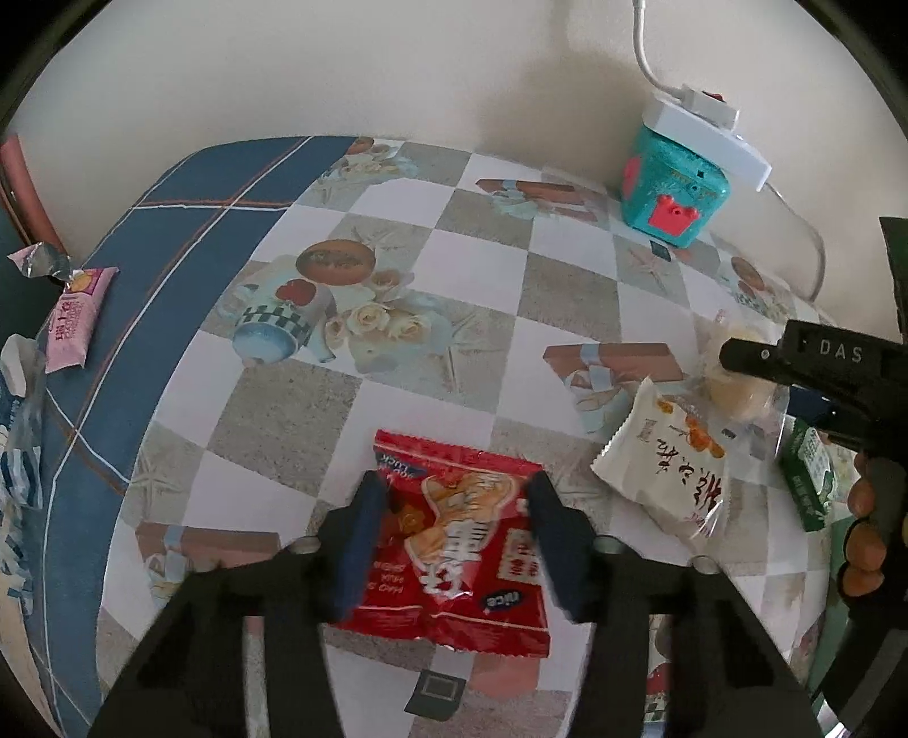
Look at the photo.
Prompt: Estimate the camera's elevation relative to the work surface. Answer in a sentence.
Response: The camera is at 0.150 m.

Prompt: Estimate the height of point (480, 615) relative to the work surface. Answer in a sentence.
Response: It's 0.040 m up.

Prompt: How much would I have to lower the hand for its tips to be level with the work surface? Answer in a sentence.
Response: I'd estimate 0.018 m.

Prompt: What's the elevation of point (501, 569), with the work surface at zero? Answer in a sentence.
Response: It's 0.040 m up.

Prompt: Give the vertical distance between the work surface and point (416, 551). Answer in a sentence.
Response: Its height is 0.040 m.

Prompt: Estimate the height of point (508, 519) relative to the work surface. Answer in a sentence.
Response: Its height is 0.040 m.

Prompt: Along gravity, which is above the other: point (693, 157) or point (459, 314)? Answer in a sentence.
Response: It's point (693, 157).

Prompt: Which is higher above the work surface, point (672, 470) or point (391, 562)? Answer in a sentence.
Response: It's point (391, 562).

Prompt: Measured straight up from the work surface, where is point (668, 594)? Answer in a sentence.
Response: Its height is 0.083 m.

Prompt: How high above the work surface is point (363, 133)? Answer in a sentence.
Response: Its height is 0.000 m.

